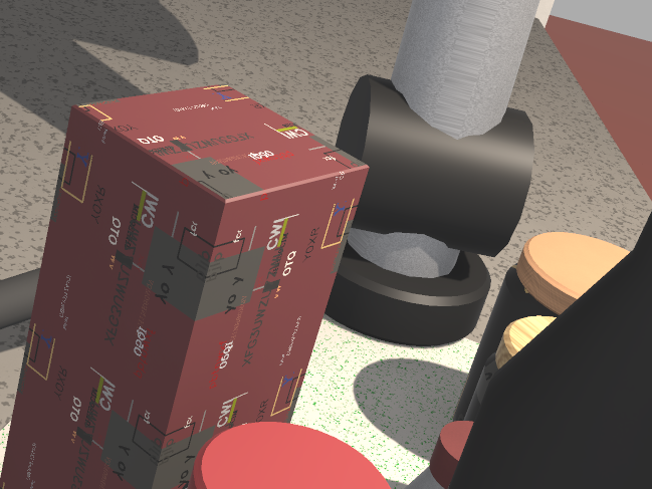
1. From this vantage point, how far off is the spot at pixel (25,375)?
44 cm.
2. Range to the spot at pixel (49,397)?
44 cm.
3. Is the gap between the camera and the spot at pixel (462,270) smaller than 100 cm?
Yep.
